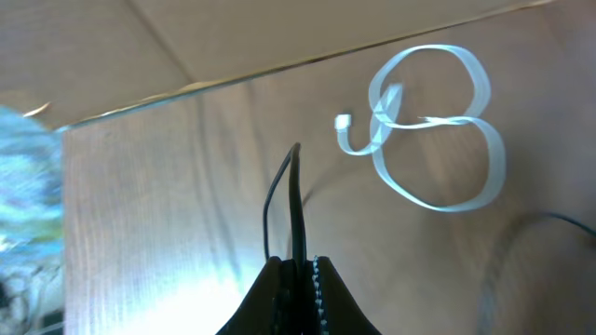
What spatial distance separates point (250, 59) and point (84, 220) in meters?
0.286

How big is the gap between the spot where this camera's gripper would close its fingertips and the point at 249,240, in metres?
0.260

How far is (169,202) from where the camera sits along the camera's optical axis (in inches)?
14.36

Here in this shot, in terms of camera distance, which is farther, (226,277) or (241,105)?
(241,105)

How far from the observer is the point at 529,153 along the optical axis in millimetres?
343

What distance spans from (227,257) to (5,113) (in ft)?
1.088

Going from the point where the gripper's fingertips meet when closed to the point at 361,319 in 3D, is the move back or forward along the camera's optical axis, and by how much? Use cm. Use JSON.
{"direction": "back", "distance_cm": 3.5}

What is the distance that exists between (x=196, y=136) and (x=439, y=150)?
0.297 meters

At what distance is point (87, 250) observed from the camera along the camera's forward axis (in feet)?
1.176

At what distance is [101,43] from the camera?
0.299m

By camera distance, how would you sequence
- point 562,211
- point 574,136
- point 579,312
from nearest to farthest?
point 579,312 < point 562,211 < point 574,136

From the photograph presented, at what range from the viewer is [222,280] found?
0.335 meters

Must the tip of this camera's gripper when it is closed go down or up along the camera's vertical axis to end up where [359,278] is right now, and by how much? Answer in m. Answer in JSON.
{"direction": "down", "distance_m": 0.085}

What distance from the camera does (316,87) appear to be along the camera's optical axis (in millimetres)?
389

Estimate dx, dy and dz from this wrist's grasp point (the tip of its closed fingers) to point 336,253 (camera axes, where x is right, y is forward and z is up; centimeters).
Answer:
(4.1, 23.6, -6.0)

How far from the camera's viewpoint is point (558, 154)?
34.1 cm

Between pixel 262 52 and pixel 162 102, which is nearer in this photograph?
pixel 262 52

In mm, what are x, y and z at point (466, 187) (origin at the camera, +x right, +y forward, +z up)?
(187, 339, -22)

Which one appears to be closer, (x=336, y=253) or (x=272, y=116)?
(x=336, y=253)

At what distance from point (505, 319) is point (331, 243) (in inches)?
7.37

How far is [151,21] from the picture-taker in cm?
28.8

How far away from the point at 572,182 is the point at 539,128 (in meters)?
0.068

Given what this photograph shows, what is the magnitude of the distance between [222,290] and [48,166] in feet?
1.406

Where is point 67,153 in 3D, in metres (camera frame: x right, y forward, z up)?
(-0.308, 0.397, 0.020)

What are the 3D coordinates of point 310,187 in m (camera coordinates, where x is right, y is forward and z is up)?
(0.012, 0.354, -0.023)

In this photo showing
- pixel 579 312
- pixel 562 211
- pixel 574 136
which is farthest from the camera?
pixel 574 136

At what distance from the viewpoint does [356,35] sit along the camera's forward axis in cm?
37.9
